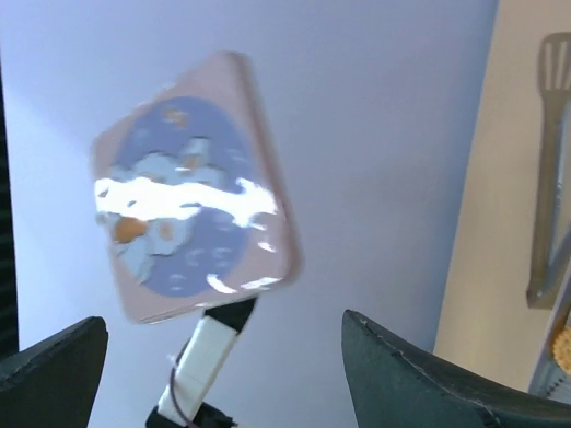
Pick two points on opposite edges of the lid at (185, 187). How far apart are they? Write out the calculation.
Real size ≈ 18.6 cm
Edge pixels: (159, 94), (219, 305)
Apparent size = sqrt((219 - 159)^2 + (305 - 94)^2) = 219 px
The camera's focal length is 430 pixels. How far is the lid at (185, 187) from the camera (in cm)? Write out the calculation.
Depth = focal length * real size / apparent size = 430 * 18.6 / 219 = 36.5 cm
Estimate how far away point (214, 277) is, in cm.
34.0
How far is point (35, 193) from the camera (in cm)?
89.5
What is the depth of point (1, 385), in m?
0.09
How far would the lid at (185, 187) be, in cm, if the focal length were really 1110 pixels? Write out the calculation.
Depth = focal length * real size / apparent size = 1110 * 18.6 / 219 = 94.3 cm
